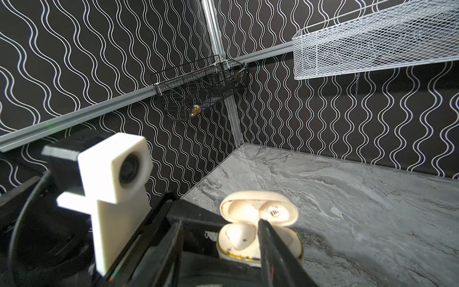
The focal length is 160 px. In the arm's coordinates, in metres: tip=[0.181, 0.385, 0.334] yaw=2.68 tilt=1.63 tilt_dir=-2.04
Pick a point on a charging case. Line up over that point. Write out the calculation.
Charging case: at (238, 208)
Spot straight below the gripper: (225, 247)
Gap right in the image ≈ 0.012 m
Gap up in the image ≈ 0.021 m
Image right, in the arm's axes = (cos(yaw), sin(yaw)) = (cos(2.68), sin(2.68)) = (-0.895, 0.445)
Image up, in the arm's axes = (-sin(yaw), cos(yaw)) = (-0.445, -0.895)
Move = gap right · image right + gap up · image up = 0.012 · (-0.895, 0.445) + 0.021 · (-0.445, -0.895) = (-0.020, -0.013) m
New position = tip + move = (0.181, 0.385) + (-0.020, -0.013) = (0.161, 0.372) m
Length of the move = √((-0.020)² + (-0.013)²) = 0.024 m
Already lined up (within 0.02 m)? 0.024 ≥ 0.02, so no
